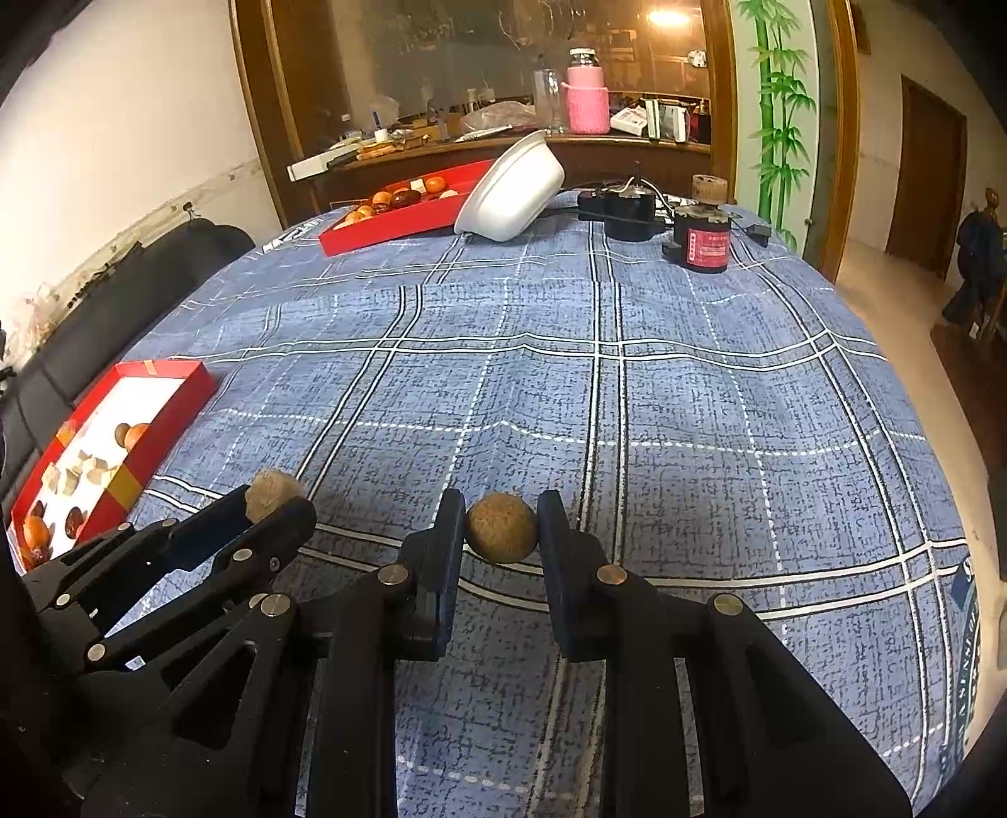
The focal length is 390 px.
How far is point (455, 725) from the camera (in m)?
0.098
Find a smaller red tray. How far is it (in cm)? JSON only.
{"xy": [432, 214], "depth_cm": 40.8}
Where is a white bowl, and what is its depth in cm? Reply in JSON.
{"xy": [522, 180], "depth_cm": 31.2}
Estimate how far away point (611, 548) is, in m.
0.141
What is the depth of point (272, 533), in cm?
11.3
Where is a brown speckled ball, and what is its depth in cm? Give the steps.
Pixel: (501, 521)
Endpoints: (501, 493), (503, 562)
Apparent size = √((503 − 501)² + (562 − 493)²) = 69 px
True size ≈ 2.0 cm
Distance from the camera = focal length × true size ÷ apparent size = 390 × 2.0 ÷ 69 = 11.3 cm
